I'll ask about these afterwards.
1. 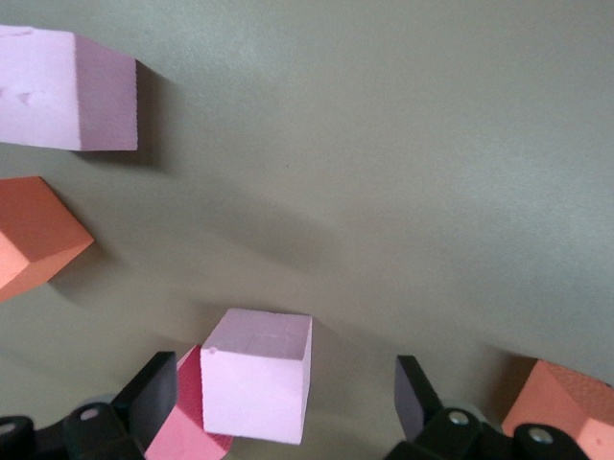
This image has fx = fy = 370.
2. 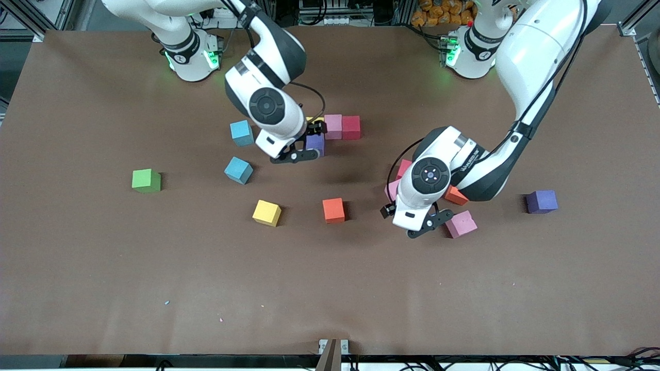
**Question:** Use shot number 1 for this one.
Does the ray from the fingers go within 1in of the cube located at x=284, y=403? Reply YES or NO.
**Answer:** NO

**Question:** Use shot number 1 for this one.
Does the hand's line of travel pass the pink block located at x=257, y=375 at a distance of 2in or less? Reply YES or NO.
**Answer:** YES

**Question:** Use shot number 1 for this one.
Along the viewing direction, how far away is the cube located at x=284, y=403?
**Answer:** I'd say 8.9in.

